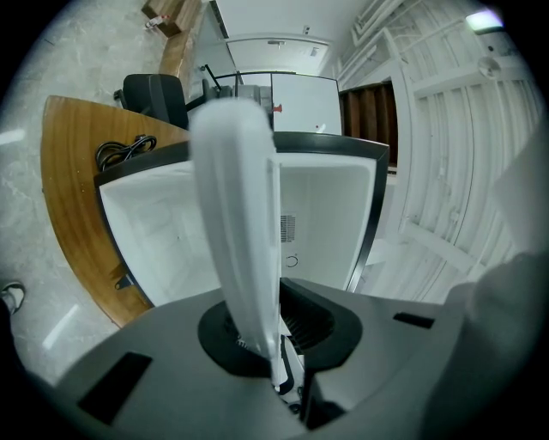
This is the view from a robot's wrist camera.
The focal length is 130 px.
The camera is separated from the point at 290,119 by 1.29 metres.
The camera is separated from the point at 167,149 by 0.11 metres.
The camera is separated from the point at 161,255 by 0.24 metres.
